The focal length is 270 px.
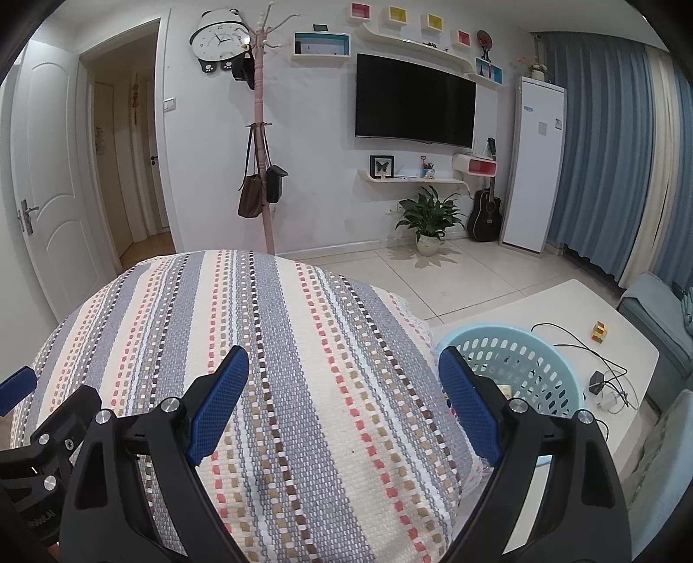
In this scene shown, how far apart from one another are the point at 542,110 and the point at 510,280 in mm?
1582

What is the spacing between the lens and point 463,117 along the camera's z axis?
172.2 cm

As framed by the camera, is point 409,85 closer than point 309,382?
No

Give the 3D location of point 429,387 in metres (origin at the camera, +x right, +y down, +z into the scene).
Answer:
(0.075, 0.098, 0.224)

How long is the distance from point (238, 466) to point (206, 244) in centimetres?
183.2

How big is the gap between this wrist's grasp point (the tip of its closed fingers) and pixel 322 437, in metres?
0.105

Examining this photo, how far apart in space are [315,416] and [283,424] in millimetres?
28

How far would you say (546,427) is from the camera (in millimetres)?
55

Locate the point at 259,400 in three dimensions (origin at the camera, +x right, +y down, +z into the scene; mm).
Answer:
(-77, 105, 209)

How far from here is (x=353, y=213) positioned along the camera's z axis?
1.942m

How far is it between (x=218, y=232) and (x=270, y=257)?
59.68 inches

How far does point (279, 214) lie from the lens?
5.810 ft

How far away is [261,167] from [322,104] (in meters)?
0.626

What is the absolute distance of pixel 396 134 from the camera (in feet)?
5.476

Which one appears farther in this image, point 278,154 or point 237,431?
point 278,154

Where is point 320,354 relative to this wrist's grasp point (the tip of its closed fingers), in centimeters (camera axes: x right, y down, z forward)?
(-2.7, 3.6, 12.9)

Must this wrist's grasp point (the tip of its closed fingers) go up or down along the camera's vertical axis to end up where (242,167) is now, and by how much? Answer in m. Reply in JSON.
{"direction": "up", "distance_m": 0.768}

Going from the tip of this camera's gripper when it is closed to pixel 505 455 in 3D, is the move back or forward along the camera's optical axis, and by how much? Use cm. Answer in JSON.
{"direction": "back", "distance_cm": 8.0}

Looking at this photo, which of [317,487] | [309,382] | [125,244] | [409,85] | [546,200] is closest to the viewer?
[317,487]

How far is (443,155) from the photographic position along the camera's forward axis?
192.7 centimetres

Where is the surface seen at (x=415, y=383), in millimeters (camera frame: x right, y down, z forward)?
(63, 94, 226)

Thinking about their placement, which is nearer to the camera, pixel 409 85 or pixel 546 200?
pixel 409 85

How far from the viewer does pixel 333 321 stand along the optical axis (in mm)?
297

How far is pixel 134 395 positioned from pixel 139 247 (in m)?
3.095

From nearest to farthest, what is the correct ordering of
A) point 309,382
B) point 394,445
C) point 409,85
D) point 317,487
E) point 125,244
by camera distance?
point 317,487 < point 394,445 < point 309,382 < point 409,85 < point 125,244

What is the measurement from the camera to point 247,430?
18.4cm

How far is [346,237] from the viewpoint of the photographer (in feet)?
6.645
